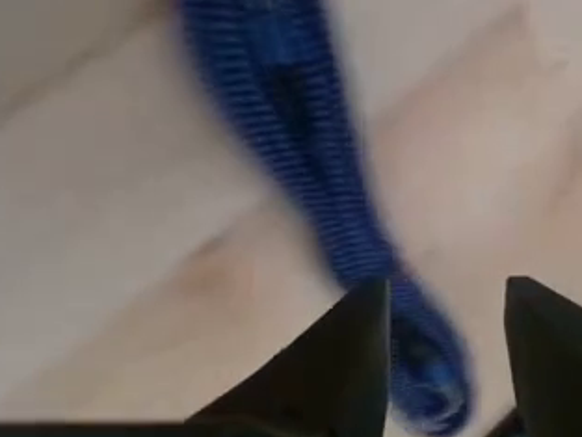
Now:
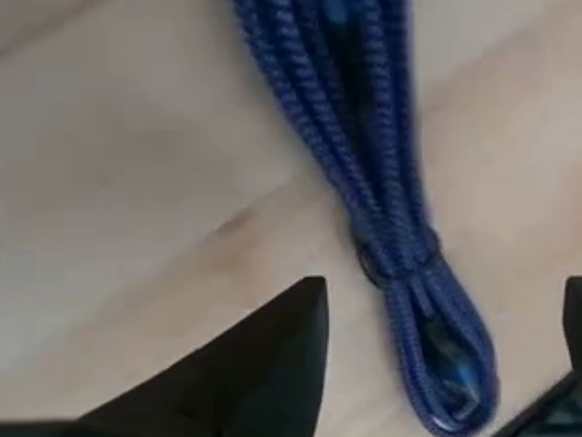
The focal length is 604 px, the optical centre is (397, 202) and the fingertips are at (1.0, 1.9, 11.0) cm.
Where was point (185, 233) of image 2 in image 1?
[166, 255]
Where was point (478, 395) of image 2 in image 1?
[458, 396]
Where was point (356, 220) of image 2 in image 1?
[321, 235]
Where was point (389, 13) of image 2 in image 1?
[324, 54]
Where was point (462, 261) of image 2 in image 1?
[429, 267]
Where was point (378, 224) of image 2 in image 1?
[336, 237]
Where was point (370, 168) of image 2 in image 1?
[325, 188]
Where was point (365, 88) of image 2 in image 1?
[316, 119]
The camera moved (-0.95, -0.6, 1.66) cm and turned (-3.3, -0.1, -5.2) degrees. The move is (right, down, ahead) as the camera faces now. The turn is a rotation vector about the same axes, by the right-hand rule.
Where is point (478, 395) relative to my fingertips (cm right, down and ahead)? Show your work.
Match in image 1: (458, 396)
Lens distortion: small
Without the rotation = (458, 396) rotated by (3.3, 0.1, 5.2) degrees = (442, 363)
Disparity in x = 442 − 478 = -36 px
Pixels from centre = 442 − 397 = 45 px
Depth = (focal length × move right − pixels from centre × move ahead) ÷ disparity = (604 × (-0.95) − 45 × 1.66) ÷ (-36) = (-573.8 − 74.7) ÷ (-36) = -648.5 ÷ (-36) = 18.0 cm
Right of the camera = (x − centre x) × depth ÷ focal length = (478 − 397) × 18.0 ÷ 604 = 2.4 cm
Down from the camera = (y − centre y) × depth ÷ focal length = (395 − 202) × 18.0 ÷ 604 = 5.8 cm
Offset = (right, down, depth) − fingertips = (2.4, 5.8, 18.0) − (1.0, 1.9, 11.0) = (1.4, 3.9, 7.0) cm
Would closing now pinch that exact spot? no
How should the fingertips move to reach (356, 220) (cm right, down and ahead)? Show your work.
Match in image 1: (321, 235)
Lens distortion: small
Without the rotation = (321, 235) rotated by (3.3, 0.1, 5.2) degrees = (321, 193)
Disparity in x = 321 − 356 = -35 px
Pixels from centre = 321 − 397 = -76 px
Depth = (focal length × move right − pixels from centre × move ahead) ÷ disparity = (604 × (-0.95) − (-76) × 1.66) ÷ (-35) = (-573.8 − (-126.16)) ÷ (-35) = -447.64 ÷ (-35) = 12.8 cm
Right of the camera = (x − centre x) × depth ÷ focal length = (356 − 397) × 12.8 ÷ 604 = -0.9 cm
Down from the camera = (y − centre y) × depth ÷ focal length = (220 − 202) × 12.8 ÷ 604 = 0.4 cm
Offset = (right, down, depth) − fingertips = (-0.9, 0.4, 12.8) − (1.0, 1.9, 11.0) = (-1.9, -1.5, 1.8) cm
Would closing now pinch that exact spot? no
